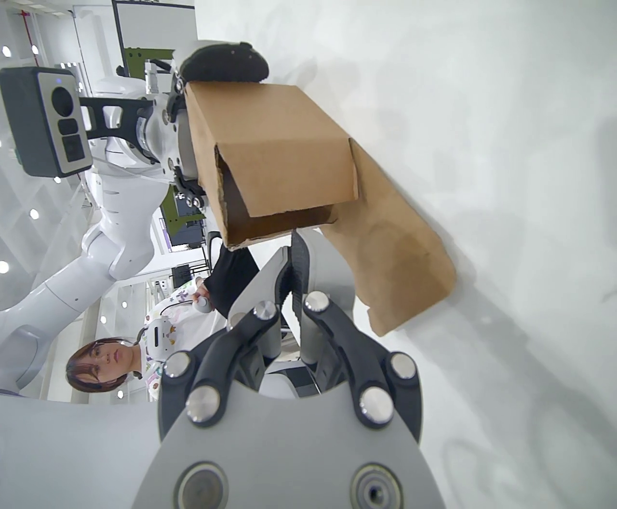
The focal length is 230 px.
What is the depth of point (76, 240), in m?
4.179
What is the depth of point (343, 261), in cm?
10.0
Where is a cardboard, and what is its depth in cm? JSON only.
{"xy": [277, 167], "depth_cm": 11.7}
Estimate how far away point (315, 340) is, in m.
0.083
